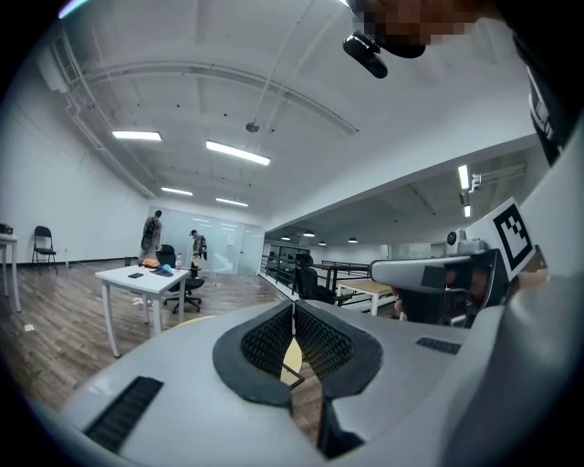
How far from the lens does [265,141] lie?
9.702 feet

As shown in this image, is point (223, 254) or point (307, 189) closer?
point (307, 189)

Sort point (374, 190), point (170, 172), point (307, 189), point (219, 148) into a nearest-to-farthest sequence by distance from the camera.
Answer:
point (374, 190) → point (219, 148) → point (307, 189) → point (170, 172)

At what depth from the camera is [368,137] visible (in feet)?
6.220

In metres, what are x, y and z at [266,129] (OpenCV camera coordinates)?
(-0.578, -2.273, 2.547)

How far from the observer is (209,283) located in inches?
142.31

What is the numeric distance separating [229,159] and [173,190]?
2605 mm

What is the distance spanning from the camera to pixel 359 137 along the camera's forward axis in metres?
2.075

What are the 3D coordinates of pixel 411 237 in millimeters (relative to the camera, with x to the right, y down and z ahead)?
(5894, 195, 5650)

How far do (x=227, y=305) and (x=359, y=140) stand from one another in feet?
13.114

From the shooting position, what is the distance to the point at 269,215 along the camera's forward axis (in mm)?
6401

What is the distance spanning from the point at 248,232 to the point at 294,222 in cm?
290.6

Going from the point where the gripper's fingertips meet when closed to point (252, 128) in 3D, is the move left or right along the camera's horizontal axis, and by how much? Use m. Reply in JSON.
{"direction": "left", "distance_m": 0.612}

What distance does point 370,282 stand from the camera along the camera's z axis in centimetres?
243.8

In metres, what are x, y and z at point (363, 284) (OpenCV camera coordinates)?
(1.269, 0.917, 2.269)

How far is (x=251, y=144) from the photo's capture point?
3.061 meters

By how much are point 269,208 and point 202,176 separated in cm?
328.0

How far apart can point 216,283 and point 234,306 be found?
71.18 inches

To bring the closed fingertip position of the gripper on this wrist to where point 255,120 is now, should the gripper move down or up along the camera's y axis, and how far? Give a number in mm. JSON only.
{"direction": "up", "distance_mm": 1751}

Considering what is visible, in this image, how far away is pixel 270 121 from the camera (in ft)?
7.628

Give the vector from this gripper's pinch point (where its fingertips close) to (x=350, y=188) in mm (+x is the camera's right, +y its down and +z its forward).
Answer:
(956, -820, 2059)

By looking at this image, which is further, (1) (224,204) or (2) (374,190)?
(1) (224,204)

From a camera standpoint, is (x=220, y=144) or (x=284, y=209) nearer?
(x=220, y=144)

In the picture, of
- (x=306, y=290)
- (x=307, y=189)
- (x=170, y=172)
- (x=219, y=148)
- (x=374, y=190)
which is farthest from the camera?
(x=170, y=172)

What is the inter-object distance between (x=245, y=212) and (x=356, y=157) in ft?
17.245

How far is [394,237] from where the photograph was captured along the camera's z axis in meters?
6.059

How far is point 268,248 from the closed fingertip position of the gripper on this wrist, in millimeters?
6314
